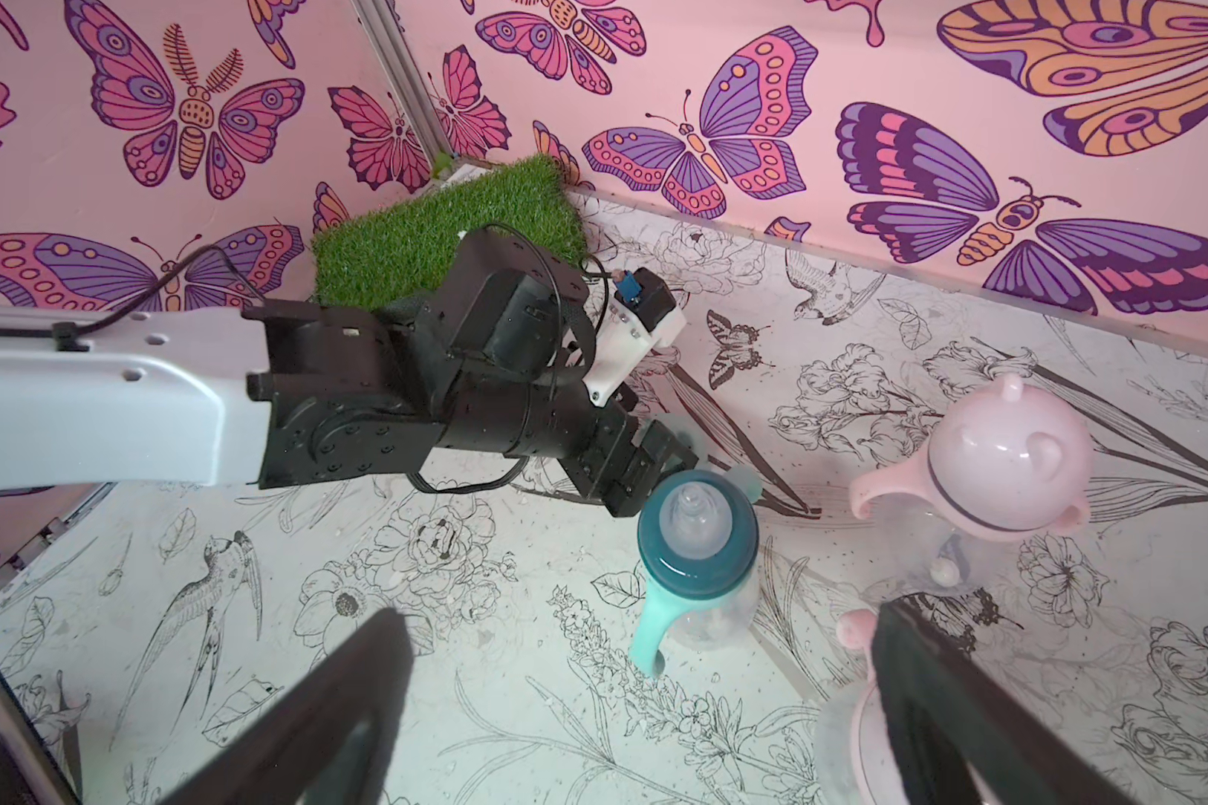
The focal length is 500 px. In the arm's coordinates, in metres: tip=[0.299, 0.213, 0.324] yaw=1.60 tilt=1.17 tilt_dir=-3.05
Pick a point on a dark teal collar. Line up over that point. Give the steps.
Dark teal collar: at (692, 569)
Where the gripper would land: (710, 761)
Gap right in the image: about 0.002 m
Gap up in the image: about 0.067 m
Image right, in the arm's axes = (cos(yaw), sin(yaw)) = (cos(1.60), sin(1.60)) = (-0.029, 1.000)
Image up, in the arm's axes = (-sin(yaw), cos(yaw)) = (-1.000, -0.029)
Move = gap right * image right + gap up * image up = 0.002 * (-0.029, 1.000) + 0.067 * (-1.000, -0.029) = (-0.067, 0.000) m
Target = tip + move = (0.299, 0.213) + (-0.067, 0.000) = (0.232, 0.213) m
Distance to move = sqrt((-0.067)^2 + 0.000^2) = 0.067 m
Lined up to begin with (within 0.02 m)? 0.067 >= 0.02, so no
